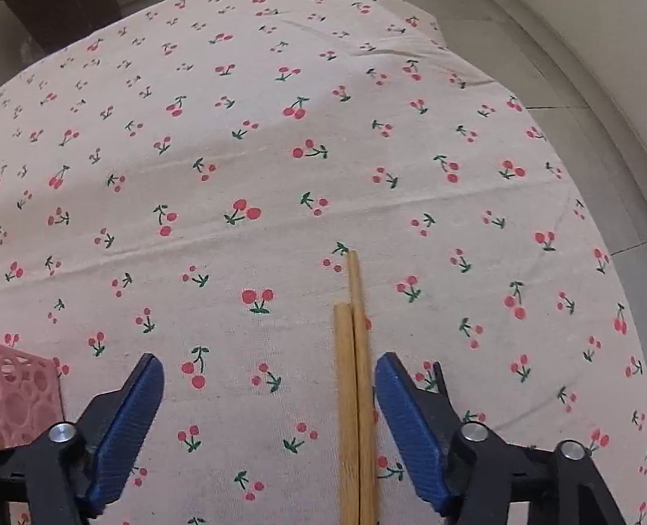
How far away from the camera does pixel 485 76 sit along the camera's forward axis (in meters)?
0.220

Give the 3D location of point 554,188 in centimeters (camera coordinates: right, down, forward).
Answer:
(13.8, -4.3, 18.2)

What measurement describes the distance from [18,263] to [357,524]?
0.760 feet

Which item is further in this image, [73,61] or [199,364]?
[73,61]

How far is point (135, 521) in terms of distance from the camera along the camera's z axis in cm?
11.9

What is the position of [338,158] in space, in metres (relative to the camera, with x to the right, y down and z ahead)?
(0.008, -0.053, 0.183)

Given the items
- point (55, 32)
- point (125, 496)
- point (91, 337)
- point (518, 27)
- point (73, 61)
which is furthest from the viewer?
point (518, 27)

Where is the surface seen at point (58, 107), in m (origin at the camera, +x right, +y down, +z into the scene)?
(-0.197, -0.122, 0.207)

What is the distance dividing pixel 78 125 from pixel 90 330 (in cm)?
14.7

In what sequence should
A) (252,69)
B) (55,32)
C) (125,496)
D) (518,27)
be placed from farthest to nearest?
1. (518,27)
2. (55,32)
3. (252,69)
4. (125,496)

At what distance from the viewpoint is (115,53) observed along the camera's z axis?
0.229 metres

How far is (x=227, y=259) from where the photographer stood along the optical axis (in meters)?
0.166

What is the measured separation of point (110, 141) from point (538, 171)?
259 mm

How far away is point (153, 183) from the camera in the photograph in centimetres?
17.9

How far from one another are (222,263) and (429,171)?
11.5 centimetres

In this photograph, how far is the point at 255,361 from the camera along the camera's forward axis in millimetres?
149

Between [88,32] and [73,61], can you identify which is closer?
[73,61]

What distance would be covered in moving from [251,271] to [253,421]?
2.64 inches

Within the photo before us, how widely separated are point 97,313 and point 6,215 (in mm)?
112

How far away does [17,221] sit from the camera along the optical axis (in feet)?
0.566

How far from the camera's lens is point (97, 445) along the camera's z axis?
6.1cm

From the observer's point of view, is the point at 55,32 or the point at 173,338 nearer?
the point at 173,338

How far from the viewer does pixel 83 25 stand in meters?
0.535
